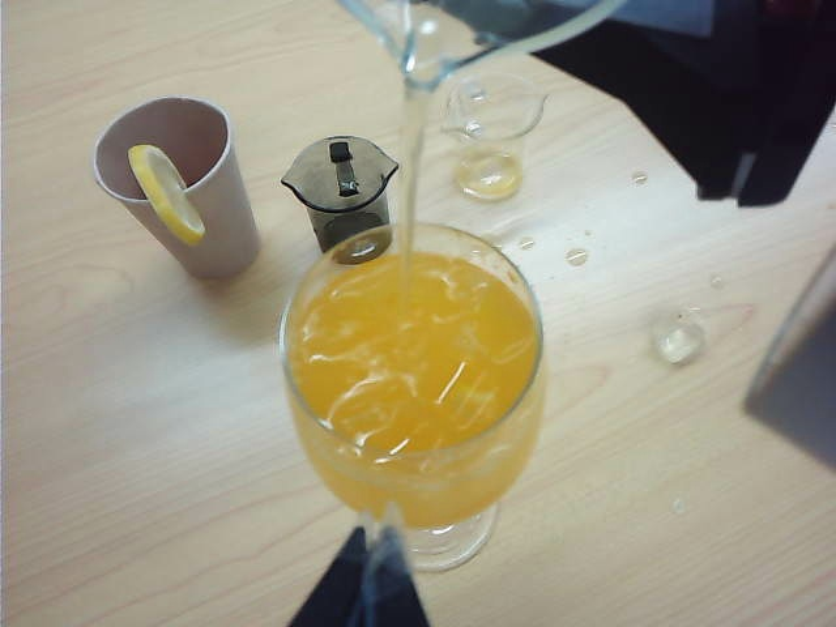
Query: The cup located at (190, 129) — how long is it? Reply in plain English.
Result: The longest visible dimension of the cup located at (190, 129) is 10.4 cm.
Query: will need to grip the cup located at (190, 129), how wide is it
Reply in plain English.
Result: The width across the cup located at (190, 129) works out to 6.3 cm.
Query: What is the distance between the camera and the cup located at (190, 129)? Reply in plain English.
Result: The depth at the cup located at (190, 129) is 35.0 cm.
